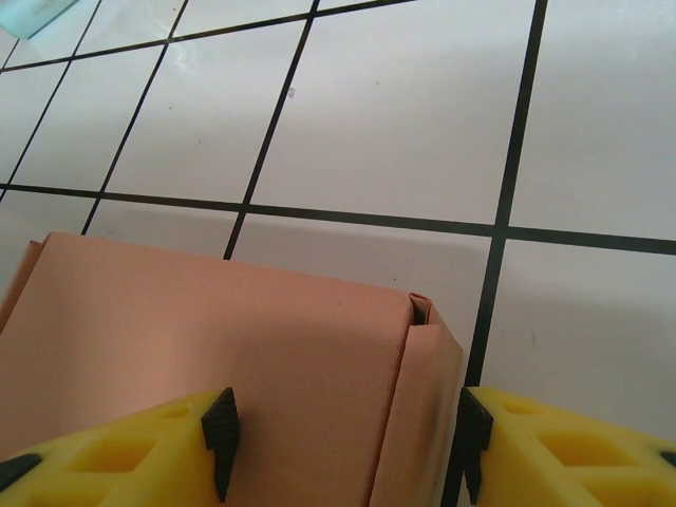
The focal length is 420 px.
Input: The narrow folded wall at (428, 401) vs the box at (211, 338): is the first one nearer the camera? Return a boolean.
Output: True
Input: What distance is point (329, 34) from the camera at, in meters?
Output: Approximately 0.185 meters.
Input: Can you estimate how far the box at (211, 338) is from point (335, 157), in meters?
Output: Approximately 0.086 meters.
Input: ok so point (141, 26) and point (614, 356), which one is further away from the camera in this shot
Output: Point (141, 26).
